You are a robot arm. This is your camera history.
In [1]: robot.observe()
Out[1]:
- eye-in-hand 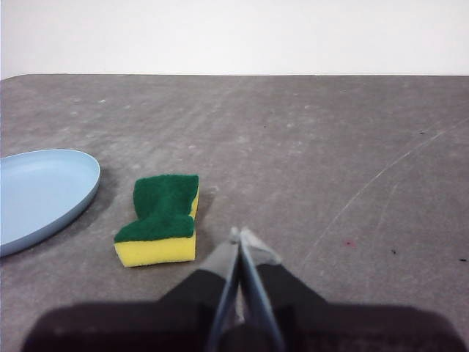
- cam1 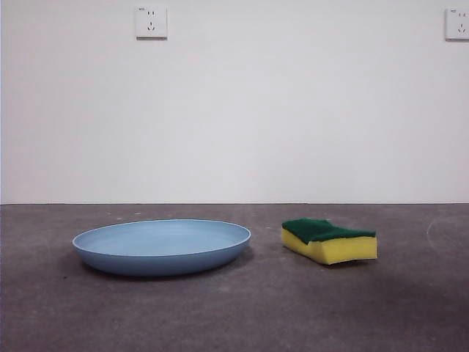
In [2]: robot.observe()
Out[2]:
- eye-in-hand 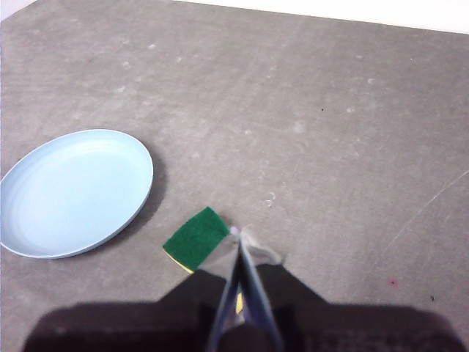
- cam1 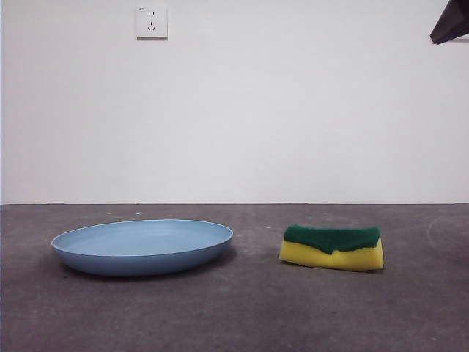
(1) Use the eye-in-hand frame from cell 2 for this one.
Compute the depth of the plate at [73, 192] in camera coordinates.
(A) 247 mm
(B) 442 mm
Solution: B
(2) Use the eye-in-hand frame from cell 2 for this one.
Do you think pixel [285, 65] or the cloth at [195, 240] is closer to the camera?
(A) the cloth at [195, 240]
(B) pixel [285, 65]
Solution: A
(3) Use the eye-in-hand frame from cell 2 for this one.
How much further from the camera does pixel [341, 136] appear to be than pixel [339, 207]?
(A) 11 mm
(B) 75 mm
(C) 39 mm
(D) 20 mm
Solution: B
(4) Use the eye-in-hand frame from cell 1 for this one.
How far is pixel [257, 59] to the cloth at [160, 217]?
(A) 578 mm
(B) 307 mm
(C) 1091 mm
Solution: A
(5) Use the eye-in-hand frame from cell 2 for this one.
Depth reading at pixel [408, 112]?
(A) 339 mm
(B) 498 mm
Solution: B
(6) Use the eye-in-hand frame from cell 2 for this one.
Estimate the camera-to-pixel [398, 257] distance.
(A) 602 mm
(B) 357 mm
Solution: B
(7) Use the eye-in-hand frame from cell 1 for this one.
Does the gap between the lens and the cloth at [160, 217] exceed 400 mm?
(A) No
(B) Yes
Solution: A
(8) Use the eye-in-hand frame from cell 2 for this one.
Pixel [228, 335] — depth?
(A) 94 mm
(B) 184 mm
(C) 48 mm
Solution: A
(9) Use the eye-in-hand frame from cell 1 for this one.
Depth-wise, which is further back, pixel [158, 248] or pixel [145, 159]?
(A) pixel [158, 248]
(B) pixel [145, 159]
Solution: B
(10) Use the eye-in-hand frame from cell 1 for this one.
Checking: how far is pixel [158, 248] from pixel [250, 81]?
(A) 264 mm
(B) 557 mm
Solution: B
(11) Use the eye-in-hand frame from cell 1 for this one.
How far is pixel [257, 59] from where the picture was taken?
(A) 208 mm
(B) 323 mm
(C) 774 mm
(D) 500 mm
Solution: C
